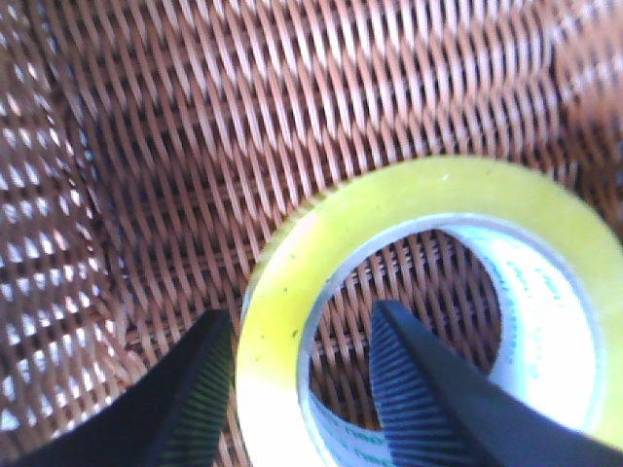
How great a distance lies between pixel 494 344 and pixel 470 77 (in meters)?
0.104

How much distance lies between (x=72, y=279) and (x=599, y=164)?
0.186 metres

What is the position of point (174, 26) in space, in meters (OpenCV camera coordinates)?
(-0.049, -0.066, 0.171)

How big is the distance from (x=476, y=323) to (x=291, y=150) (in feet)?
0.324

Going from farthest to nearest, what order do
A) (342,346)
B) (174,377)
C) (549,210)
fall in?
(342,346), (549,210), (174,377)

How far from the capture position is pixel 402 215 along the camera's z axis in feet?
0.447

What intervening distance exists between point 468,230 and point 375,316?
0.184 feet

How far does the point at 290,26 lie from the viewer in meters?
0.176

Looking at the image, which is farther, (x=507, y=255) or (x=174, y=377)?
(x=507, y=255)

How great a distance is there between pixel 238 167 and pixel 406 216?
7.0 cm

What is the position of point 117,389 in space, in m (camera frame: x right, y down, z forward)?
(-0.071, 0.065, 0.176)

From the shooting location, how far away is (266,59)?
0.574 ft

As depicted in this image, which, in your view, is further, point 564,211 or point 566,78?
point 566,78

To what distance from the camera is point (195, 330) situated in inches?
3.89

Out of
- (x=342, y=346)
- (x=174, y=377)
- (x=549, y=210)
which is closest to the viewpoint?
(x=174, y=377)

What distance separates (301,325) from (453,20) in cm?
12.5

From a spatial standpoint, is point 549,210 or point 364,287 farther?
point 364,287

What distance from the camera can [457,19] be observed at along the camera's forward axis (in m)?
0.178

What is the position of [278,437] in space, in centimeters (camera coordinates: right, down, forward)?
(-0.9, 6.2, 13.3)

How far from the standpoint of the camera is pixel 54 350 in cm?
15.6

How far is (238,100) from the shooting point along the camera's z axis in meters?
0.176

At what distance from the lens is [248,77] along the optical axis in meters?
0.175

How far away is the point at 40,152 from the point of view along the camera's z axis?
0.539 feet
